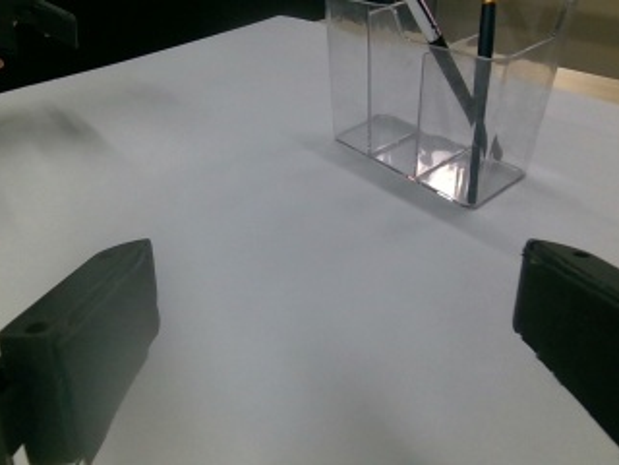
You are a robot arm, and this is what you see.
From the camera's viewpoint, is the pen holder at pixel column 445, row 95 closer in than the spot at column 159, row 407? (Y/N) N.
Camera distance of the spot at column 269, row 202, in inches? 10.5 inches.
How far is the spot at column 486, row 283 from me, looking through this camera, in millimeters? 200 millimeters.
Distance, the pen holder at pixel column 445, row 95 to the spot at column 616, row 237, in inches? 4.4 inches.
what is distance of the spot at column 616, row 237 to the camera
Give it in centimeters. 21.6 centimeters.
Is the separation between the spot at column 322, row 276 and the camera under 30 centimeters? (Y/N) Y.
